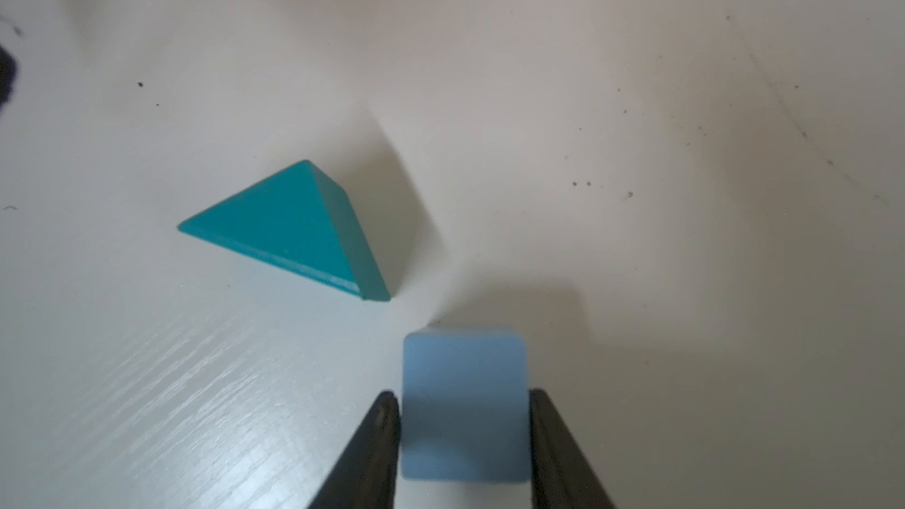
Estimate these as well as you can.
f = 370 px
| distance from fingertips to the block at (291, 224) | 63 millimetres. |
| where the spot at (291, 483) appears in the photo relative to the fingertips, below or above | Below. |
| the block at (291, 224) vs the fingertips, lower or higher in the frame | Higher. |
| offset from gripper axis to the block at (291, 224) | Left 43 millimetres and up 40 millimetres. |
